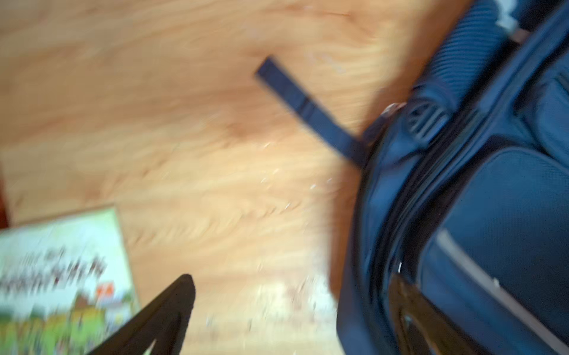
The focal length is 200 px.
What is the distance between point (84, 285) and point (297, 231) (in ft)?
0.850

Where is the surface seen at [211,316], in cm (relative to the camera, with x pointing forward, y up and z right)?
(23.1, -15.7, -9.0)

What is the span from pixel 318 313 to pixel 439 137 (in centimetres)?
20.7

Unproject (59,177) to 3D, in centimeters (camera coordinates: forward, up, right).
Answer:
(23.3, -0.7, -26.9)

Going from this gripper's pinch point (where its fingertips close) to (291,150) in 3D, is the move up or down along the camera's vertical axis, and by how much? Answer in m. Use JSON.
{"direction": "up", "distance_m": 0.071}

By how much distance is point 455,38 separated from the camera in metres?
0.166

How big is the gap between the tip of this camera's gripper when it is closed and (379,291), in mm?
111

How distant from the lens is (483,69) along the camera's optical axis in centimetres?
16.3

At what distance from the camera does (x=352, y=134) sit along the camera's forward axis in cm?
20.7

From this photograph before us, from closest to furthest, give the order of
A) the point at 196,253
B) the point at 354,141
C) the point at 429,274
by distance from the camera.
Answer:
the point at 429,274
the point at 354,141
the point at 196,253

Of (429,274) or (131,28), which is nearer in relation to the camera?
(429,274)

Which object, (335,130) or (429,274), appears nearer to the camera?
(429,274)

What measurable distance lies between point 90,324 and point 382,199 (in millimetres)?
354

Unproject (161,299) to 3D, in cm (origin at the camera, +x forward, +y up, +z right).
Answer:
(7.8, -4.7, -5.0)

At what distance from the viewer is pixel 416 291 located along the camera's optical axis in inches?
3.06

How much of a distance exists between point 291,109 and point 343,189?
0.097m

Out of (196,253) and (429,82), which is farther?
(196,253)

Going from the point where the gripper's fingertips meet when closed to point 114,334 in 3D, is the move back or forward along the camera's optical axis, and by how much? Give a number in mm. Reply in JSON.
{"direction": "back", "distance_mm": 29}

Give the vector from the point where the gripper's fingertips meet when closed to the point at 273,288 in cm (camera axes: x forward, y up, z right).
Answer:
(13.0, -7.3, -1.6)

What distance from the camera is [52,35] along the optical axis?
223 mm

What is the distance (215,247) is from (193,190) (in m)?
0.065

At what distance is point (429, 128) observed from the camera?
170 mm

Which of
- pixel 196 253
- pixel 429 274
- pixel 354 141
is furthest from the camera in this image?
pixel 196 253

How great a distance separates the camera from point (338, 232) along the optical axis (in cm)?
21.5

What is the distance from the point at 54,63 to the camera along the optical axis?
8.87 inches

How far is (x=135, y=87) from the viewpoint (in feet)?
0.725

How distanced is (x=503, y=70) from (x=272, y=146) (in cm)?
19.9
